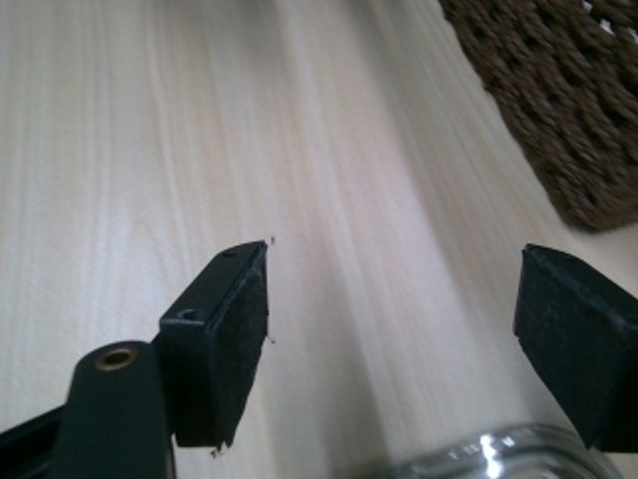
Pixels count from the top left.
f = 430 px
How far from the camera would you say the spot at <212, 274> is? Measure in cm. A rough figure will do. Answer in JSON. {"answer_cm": 8}
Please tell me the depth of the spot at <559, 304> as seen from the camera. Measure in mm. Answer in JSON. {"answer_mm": 77}
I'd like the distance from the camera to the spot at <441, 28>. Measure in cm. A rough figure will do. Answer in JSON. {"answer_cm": 22}
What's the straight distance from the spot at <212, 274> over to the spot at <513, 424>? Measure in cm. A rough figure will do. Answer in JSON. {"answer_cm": 12}
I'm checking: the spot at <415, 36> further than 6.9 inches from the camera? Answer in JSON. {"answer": true}
